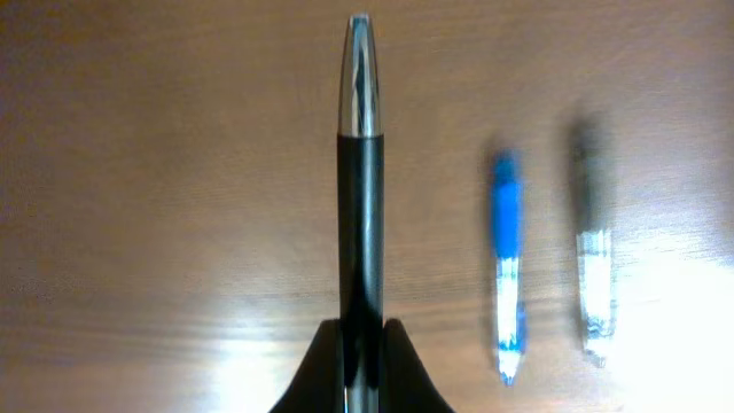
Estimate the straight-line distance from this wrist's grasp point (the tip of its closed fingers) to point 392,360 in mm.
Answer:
26

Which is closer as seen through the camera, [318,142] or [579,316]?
[318,142]

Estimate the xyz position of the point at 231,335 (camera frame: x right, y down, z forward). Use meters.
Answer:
(-0.088, 0.082, 0.236)

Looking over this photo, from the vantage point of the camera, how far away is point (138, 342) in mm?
243

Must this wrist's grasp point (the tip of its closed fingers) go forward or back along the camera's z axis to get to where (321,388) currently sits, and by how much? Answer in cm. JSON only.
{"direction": "back", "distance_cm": 3.4}

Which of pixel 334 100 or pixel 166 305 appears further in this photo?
pixel 166 305

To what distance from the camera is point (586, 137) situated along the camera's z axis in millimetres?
182

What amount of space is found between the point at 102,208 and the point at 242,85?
0.112m

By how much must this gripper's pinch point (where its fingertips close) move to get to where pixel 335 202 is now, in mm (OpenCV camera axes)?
(-17, -36, 106)

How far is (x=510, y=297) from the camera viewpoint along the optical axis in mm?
211

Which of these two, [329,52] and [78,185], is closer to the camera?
[329,52]

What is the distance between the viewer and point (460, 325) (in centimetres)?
22.3

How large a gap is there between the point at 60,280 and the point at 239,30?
0.193m

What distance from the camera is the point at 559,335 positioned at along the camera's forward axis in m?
0.221

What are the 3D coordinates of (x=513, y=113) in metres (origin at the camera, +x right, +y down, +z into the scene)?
(0.070, -0.046, 0.181)

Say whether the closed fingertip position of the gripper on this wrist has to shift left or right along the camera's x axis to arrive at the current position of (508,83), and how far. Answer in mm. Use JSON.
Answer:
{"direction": "right", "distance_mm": 67}

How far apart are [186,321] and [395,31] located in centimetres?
21.0

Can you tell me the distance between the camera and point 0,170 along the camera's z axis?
0.208m

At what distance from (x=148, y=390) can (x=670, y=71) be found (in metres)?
0.360

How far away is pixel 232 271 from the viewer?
22.0cm

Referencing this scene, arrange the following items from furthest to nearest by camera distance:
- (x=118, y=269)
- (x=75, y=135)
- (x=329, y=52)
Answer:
(x=118, y=269)
(x=75, y=135)
(x=329, y=52)

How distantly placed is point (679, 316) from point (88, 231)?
1.141 feet

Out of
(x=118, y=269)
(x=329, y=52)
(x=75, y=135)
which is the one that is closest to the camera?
(x=329, y=52)

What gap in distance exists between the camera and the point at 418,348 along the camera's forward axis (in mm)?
231

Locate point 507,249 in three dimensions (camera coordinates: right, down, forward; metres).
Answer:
(0.072, 0.022, 0.194)

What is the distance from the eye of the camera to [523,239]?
0.202 m

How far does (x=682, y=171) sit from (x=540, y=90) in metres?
0.085
